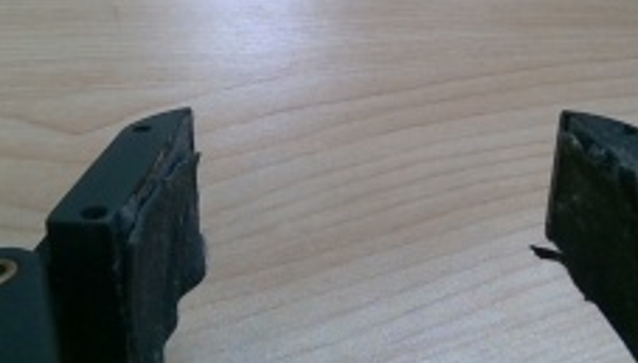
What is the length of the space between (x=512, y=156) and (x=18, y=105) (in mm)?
138

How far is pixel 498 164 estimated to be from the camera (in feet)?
0.576

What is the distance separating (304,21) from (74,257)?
15.0 centimetres

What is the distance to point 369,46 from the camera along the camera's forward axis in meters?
0.201

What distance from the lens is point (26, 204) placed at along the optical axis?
5.46 inches

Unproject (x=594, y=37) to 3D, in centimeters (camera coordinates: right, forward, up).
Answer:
(10.5, 23.0, 5.5)

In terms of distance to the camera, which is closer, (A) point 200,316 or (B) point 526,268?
(A) point 200,316

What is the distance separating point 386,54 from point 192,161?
0.391 feet

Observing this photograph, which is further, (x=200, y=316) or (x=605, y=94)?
(x=605, y=94)

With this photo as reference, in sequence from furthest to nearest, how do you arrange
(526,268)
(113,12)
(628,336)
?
(113,12) → (526,268) → (628,336)

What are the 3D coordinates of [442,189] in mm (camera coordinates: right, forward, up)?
(33, 165, -2)

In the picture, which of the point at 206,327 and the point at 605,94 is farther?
the point at 605,94

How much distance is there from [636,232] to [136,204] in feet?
0.209

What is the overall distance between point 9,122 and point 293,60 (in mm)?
82

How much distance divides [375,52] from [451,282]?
3.37 inches

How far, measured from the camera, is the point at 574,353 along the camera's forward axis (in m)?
0.140

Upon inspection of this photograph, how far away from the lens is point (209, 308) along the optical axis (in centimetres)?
13.1

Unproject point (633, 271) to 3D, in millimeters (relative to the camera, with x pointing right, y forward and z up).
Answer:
(41, 81, -12)

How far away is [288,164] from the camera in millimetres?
161

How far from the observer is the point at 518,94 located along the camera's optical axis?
199 mm

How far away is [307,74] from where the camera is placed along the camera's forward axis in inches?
7.32

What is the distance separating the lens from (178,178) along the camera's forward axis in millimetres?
88

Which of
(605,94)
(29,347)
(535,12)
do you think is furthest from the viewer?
(535,12)
